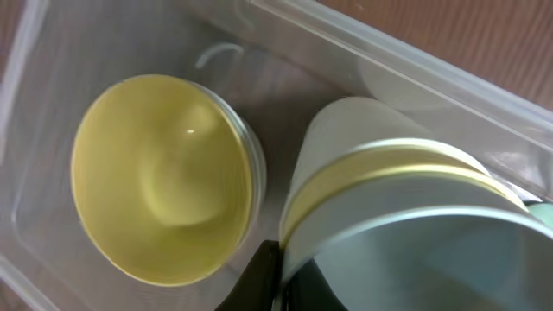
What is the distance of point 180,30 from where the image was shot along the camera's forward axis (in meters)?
0.22

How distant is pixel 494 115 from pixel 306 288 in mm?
162

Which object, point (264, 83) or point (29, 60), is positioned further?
point (29, 60)

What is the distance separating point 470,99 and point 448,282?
4.12 inches

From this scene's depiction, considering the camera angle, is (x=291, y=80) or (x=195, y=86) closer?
(x=195, y=86)

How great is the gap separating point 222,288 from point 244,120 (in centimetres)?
13.6

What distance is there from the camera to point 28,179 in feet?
0.93

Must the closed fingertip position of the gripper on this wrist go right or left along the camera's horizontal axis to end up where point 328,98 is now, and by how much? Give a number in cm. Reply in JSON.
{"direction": "right", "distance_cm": 3.5}

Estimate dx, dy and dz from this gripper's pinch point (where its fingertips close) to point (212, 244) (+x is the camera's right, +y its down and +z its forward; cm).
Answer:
(-4.3, 2.5, 9.1)

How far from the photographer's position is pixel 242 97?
20.6 cm

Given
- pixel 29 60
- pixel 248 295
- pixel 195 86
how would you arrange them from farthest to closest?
pixel 29 60, pixel 195 86, pixel 248 295

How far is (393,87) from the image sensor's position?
176mm

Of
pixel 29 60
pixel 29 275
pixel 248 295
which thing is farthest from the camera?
pixel 29 275

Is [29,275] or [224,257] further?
[29,275]

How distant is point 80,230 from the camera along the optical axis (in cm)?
26.6

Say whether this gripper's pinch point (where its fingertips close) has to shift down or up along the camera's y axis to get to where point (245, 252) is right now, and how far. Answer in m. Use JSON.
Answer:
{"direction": "down", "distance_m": 0.041}

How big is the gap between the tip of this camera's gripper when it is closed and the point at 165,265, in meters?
0.12

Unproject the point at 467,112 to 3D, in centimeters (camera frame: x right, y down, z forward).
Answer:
(11.2, -2.6, 16.5)

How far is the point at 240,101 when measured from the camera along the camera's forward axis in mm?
207

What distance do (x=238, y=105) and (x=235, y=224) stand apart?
8.5 centimetres

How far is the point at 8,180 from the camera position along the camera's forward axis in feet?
0.95

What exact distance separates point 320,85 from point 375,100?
37mm

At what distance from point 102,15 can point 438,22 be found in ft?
0.85

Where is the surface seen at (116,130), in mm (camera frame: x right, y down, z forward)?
(-105, -17, 180)

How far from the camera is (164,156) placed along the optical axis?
0.21 metres

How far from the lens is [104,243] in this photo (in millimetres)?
174

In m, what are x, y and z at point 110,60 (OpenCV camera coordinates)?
(-0.145, -0.082, 0.239)
